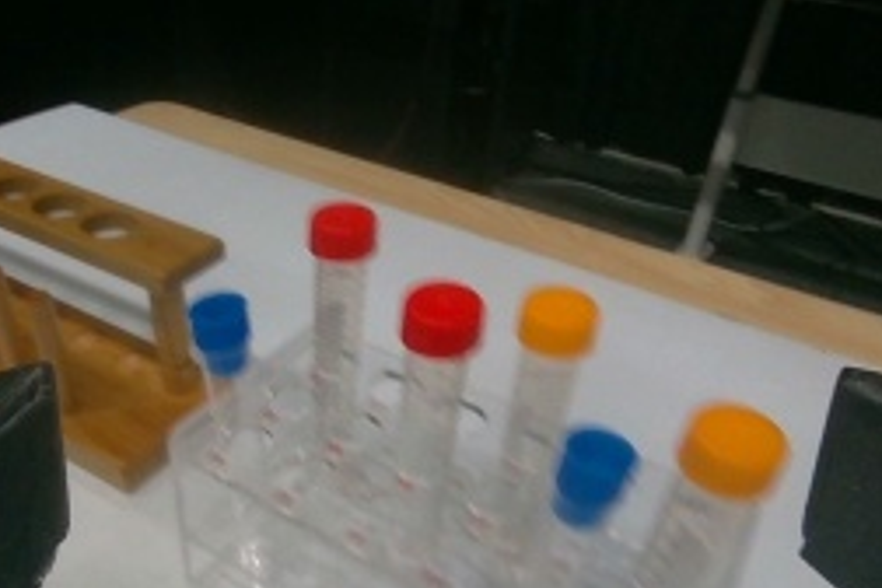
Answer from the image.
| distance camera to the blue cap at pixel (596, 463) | 6 inches |
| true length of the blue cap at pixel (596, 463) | 1 inch |
